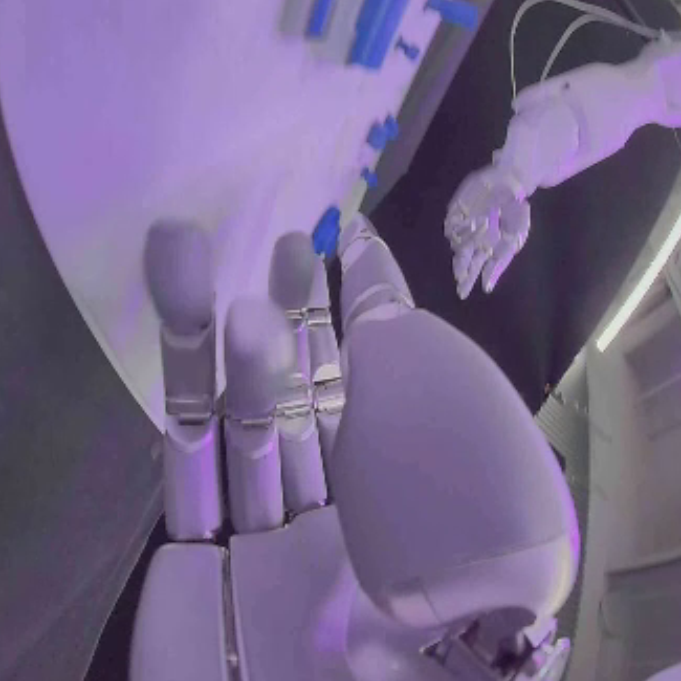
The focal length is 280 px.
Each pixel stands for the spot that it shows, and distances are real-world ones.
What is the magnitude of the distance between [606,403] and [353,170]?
264.4 centimetres

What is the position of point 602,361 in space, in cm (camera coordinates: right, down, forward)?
(233.6, 17.0, 184.0)

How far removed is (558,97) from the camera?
0.242 metres

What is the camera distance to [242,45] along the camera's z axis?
0.086 meters

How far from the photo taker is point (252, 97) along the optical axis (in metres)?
0.111

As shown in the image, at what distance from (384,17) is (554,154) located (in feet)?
0.970

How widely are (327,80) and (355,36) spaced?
0.040 metres

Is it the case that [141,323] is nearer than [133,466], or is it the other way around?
[141,323]

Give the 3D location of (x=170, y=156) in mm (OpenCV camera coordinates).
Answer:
(-68, -57, 92)

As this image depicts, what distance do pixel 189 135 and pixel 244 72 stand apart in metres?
0.032

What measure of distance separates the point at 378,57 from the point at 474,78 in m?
0.633

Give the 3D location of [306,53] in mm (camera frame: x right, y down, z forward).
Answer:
(-21, -121, 120)

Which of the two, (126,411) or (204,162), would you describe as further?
(126,411)

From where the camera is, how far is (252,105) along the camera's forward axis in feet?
0.376

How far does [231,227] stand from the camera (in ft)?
0.530

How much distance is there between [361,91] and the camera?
0.193m

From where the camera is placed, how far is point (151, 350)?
146 mm

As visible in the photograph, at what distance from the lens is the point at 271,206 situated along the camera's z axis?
19.1cm

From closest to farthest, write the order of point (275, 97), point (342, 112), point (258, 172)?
point (275, 97), point (258, 172), point (342, 112)

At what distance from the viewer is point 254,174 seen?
0.498ft

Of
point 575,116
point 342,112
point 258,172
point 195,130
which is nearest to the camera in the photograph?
point 195,130

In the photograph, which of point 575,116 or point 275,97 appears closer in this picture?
point 275,97

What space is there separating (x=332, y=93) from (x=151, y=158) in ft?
0.426
